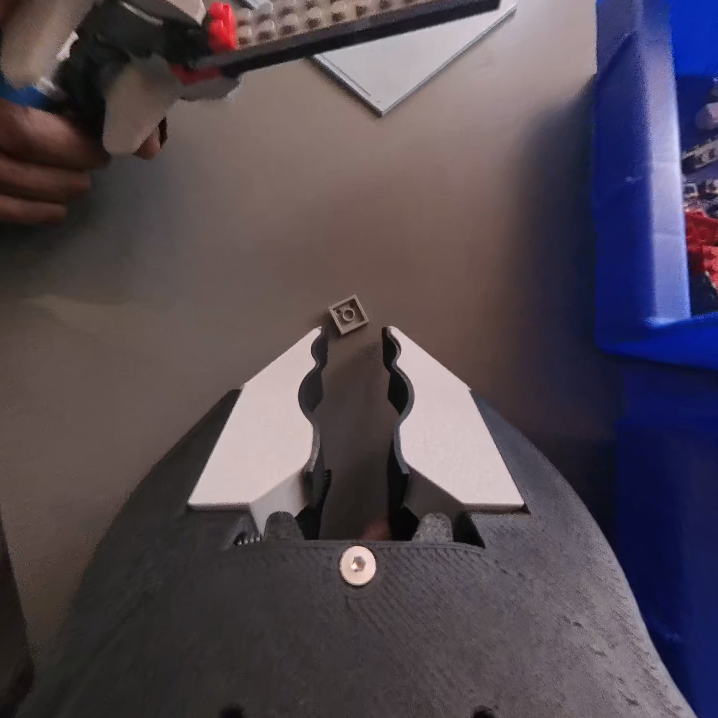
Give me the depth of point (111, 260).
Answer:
About 17.5 centimeters from the camera.
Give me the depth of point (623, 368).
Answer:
About 15.1 centimeters from the camera.
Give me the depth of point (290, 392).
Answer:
About 9.4 centimeters from the camera.
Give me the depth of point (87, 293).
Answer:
About 17.1 centimeters from the camera.
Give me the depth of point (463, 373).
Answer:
About 15.4 centimeters from the camera.
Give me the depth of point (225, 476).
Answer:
About 6.8 centimeters from the camera.
